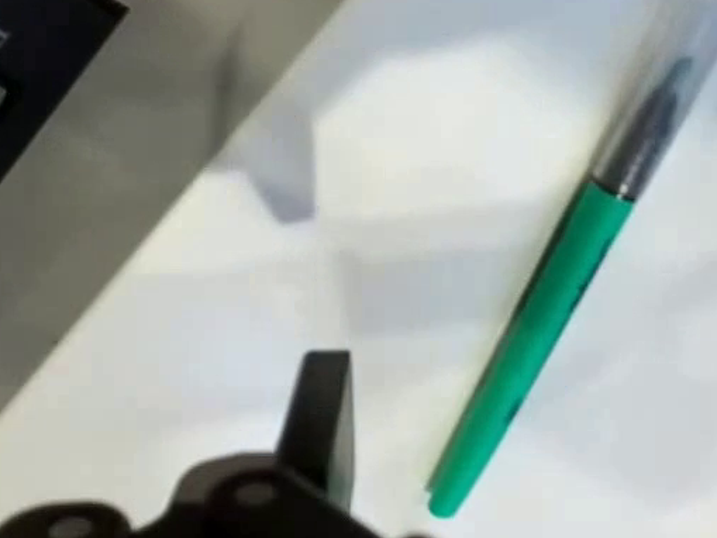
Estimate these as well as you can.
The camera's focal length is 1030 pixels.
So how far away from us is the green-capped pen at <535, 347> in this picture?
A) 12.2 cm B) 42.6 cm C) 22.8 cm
C
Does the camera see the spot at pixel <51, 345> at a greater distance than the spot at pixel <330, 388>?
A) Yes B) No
A
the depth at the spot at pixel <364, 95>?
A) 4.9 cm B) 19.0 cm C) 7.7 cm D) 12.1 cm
B
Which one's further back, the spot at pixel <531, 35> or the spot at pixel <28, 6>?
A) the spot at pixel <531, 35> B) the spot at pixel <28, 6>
B
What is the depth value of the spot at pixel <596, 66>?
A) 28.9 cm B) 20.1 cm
B
